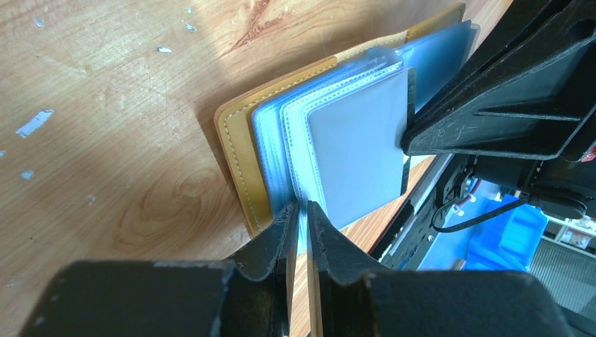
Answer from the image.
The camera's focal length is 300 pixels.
**Is the gap between the camera and pixel (418, 221) smaller than 50 centimeters?
A) Yes B) No**
A

**Is the gap between the camera and pixel (460, 269) smaller than 90 centimeters?
A) No B) Yes**
B

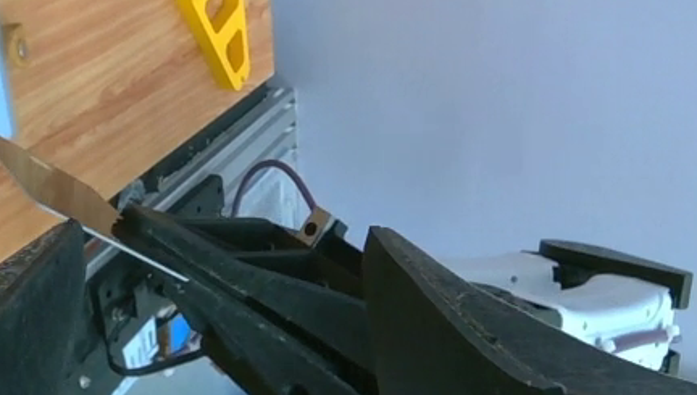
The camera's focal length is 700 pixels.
**Is the gap between the camera and pixel (55, 113) smaller than 93 centimeters?
A) No B) Yes**
B

**Is the gap between the camera and pixel (239, 279) smaller than 10 centimeters?
A) No B) Yes**
A

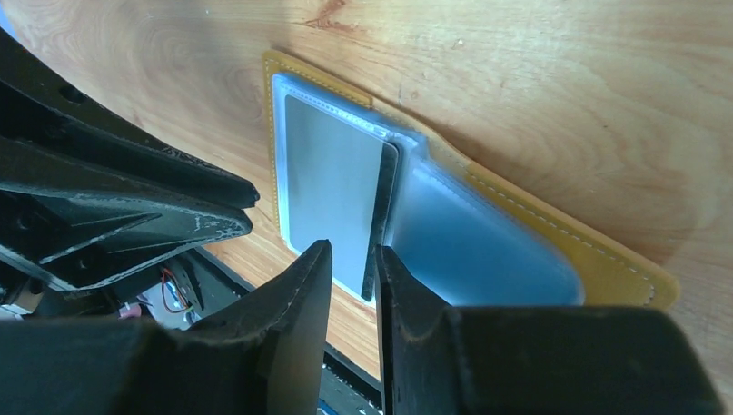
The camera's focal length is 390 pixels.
**Is the gap between the camera and pixel (280, 255) smaller than 40 centimeters?
A) No B) Yes**
B

**Is the gap between the camera and pixel (314, 388) smaller than 16 centimeters?
A) No B) Yes**
B

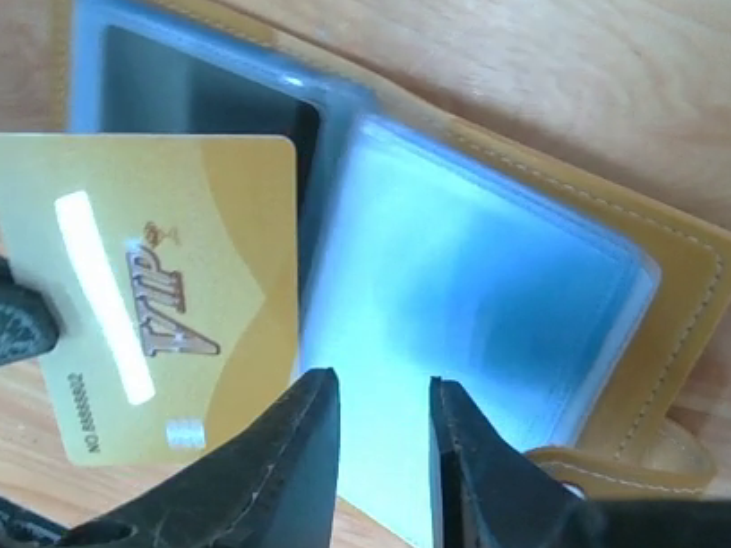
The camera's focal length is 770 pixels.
**Is the gap between the camera and pixel (335, 256) smaller than 20 centimeters?
A) Yes B) No**
A

**Is the gap between the camera and pixel (289, 239) smaller than 10 centimeters?
A) Yes B) No**
B

